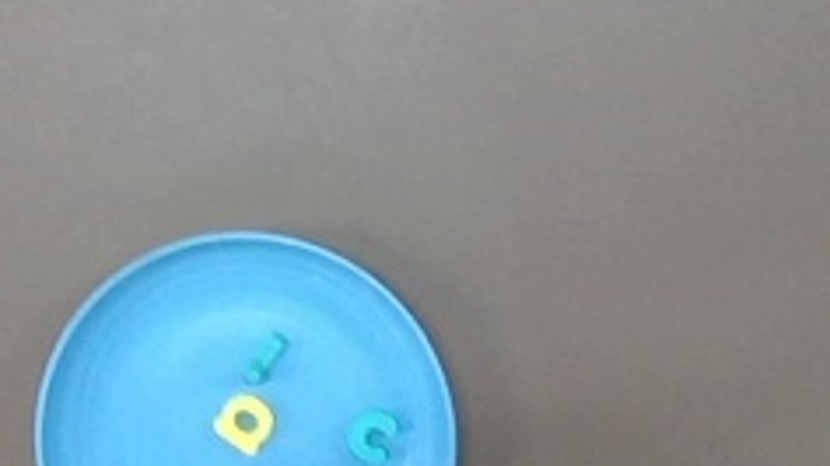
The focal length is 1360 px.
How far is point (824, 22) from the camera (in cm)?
63.4
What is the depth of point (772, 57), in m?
0.636
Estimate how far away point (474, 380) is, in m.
0.651
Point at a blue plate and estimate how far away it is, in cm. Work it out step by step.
Location: (246, 404)
Opposite edges: (36, 443), (453, 443)
Apparent span = 453 - 36 = 417 px
Real span ≈ 19.7 cm
Distance = focal length * real span / apparent span = 1360 * 19.7 / 417 = 64.2 cm
